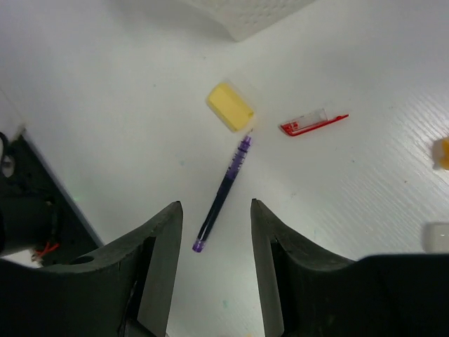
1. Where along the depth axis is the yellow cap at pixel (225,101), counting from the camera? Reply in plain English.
The depth is 23.4 cm.
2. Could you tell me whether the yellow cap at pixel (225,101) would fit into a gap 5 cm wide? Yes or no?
Yes
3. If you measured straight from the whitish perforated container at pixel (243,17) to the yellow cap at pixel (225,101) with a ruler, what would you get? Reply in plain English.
Approximately 6.4 cm.
